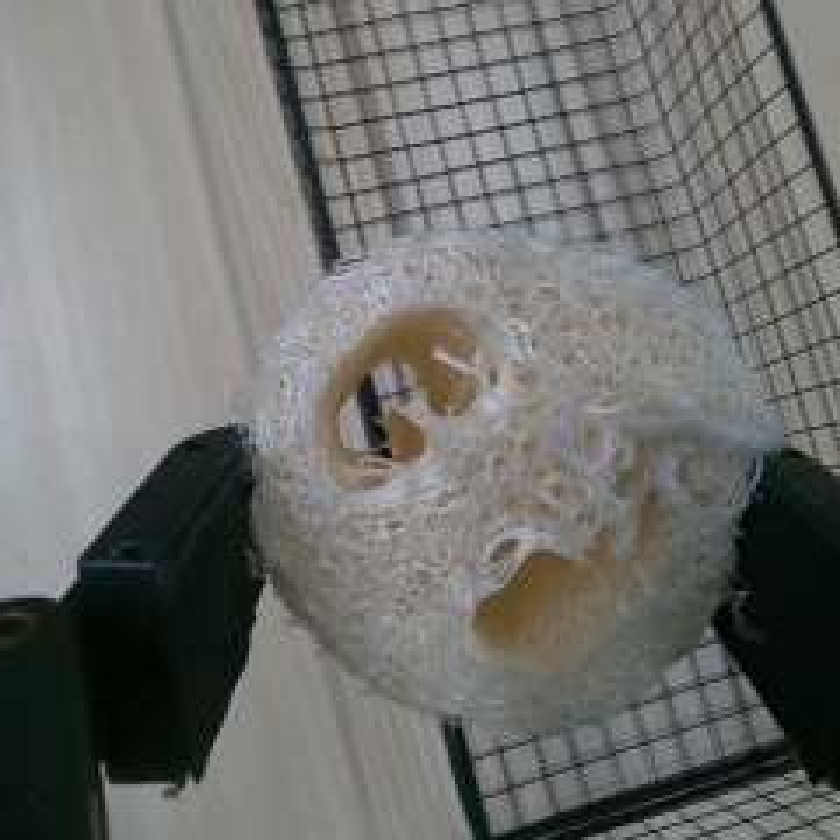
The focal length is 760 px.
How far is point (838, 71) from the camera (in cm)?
30.9
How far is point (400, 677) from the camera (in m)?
0.081
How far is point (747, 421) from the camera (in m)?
0.077
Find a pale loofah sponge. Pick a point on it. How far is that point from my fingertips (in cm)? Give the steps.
Where the fingertips would meet: at (464, 478), depth ≈ 11.2 cm
Pale loofah sponge: at (502, 554), depth ≈ 8.0 cm
Forward = object depth - fingertip depth = 8.0 - 11.2 = -3.2 cm
Right of the fingertips ≈ 0.1 cm
Down from the fingertips ≈ 0.6 cm
Total distance = sqrt(forward^2 + right^2 + down^2) = sqrt((-3.2)^2 + 0.1^2 + 0.6^2) = 3.3 cm
